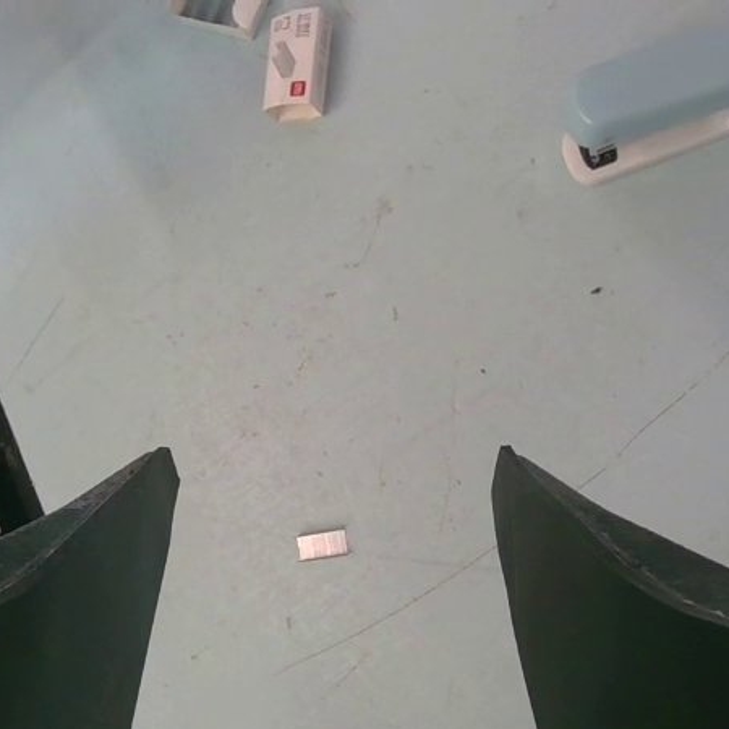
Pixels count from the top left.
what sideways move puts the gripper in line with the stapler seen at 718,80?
Roughly 0.146 m to the right for the stapler seen at 718,80.

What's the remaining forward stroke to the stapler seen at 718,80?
0.176 m from the fingertips.

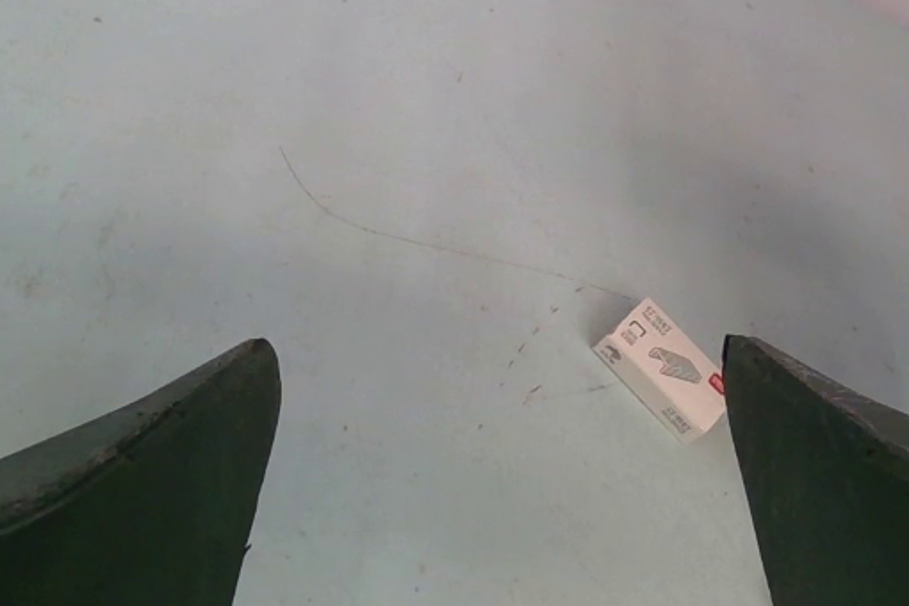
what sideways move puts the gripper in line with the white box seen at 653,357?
Roughly 0.060 m to the right for the white box seen at 653,357.

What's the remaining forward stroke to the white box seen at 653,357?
0.086 m from the fingertips.

